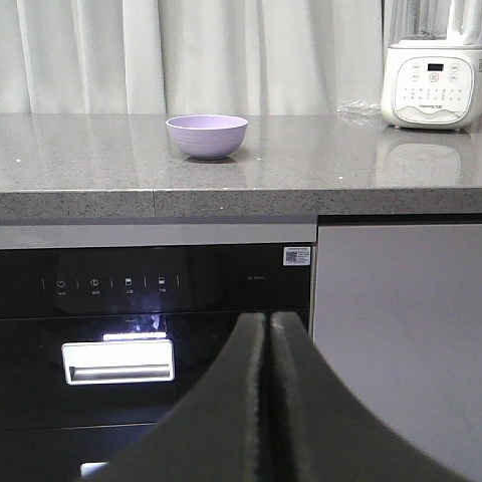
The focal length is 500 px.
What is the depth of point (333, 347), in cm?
80.1
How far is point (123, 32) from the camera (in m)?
1.204
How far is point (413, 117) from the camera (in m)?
1.047
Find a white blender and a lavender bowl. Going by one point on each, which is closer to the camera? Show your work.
White blender: at (436, 55), depth ≈ 99.8 cm
Lavender bowl: at (204, 136), depth ≈ 76.9 cm
Comparison: 76.9 < 99.8
Closer: lavender bowl
